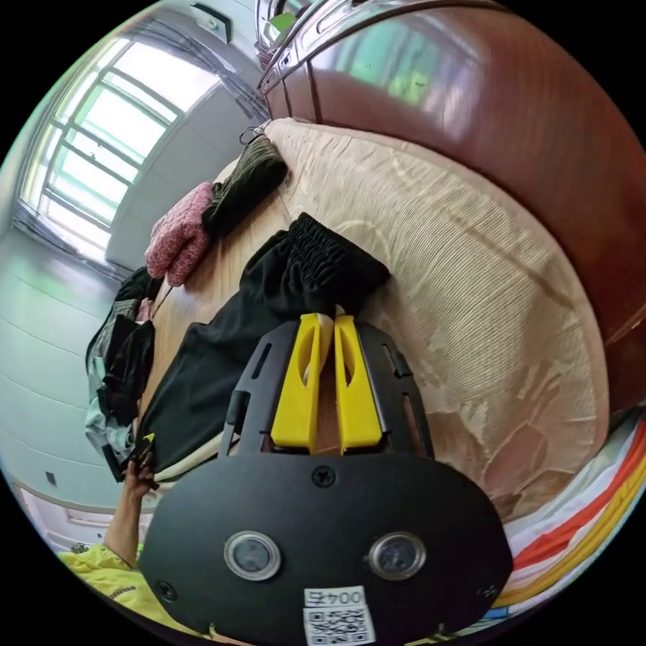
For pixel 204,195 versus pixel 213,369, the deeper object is pixel 204,195.
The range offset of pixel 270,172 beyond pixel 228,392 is 189 mm.
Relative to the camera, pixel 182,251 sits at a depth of 637 mm.
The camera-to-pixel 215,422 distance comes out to 320 mm.
